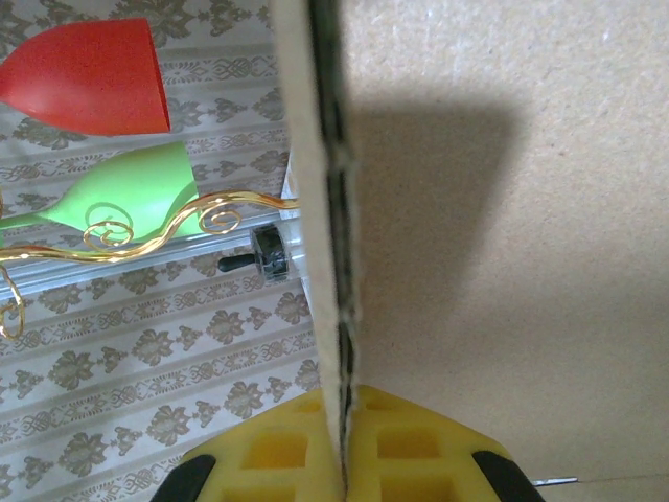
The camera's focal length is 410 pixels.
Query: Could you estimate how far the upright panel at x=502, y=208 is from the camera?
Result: 0.089 m.
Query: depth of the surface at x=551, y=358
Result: 0.124 m.
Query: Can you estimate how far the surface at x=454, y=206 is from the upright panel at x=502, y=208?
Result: 0.011 m.
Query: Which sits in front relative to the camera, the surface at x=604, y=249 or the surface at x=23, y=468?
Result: The surface at x=604, y=249.
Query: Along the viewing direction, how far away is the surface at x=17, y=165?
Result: 0.493 m.
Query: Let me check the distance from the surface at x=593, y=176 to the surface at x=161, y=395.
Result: 0.793 m.
